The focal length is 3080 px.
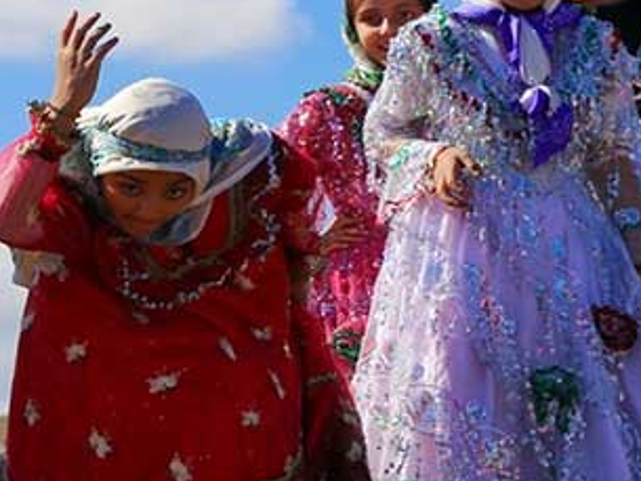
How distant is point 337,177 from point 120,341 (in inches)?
70.1

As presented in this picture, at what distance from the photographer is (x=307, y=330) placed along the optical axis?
8762 mm

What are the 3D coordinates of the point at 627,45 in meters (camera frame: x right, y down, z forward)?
(0.98, -0.63, 9.92)

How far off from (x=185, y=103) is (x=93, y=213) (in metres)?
0.43

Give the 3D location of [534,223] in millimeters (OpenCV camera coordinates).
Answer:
(614, -48, 8838)

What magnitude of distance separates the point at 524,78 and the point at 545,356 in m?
0.80

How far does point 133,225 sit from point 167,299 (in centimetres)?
25

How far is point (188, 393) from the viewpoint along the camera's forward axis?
8364mm

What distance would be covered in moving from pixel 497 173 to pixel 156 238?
1.11 m

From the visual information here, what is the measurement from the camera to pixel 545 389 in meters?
8.74

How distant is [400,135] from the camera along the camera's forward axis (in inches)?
352

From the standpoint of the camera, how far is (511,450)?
8.69 m

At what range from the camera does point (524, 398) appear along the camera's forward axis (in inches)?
345

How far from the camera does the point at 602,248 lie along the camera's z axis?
8931mm

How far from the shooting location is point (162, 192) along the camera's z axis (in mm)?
8179

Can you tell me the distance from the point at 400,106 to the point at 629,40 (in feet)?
4.31

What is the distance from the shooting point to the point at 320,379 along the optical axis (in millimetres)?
8695

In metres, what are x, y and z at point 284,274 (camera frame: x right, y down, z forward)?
(-0.10, 0.09, 8.63)
